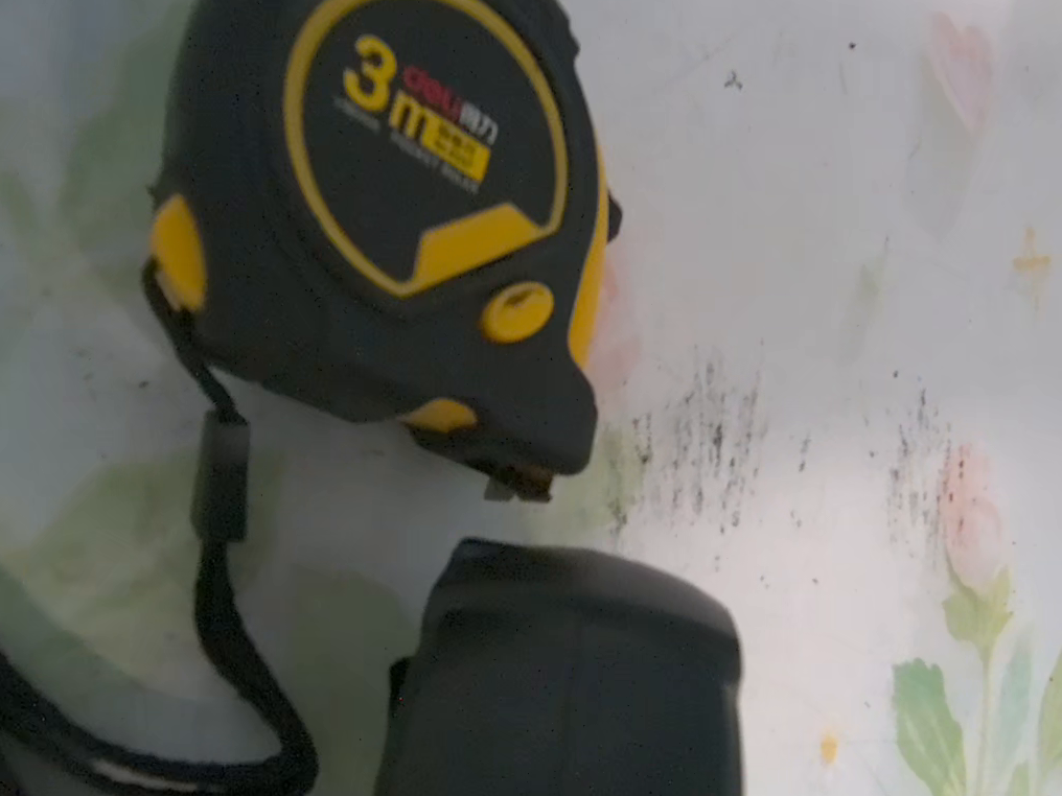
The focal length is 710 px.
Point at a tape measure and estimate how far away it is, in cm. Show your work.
Pixel: (389, 216)
Endpoints: (165, 140), (615, 223)
Size in the image = √((615 - 165)² + (223 - 140)²) = 458 px
True size ≈ 6.1 cm
Distance from the camera = focal length × true size / size in the image = 710 × 6.1 / 458 = 9.5 cm
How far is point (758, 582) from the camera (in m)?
0.17
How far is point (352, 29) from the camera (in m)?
0.08
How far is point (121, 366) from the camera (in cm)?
10.1
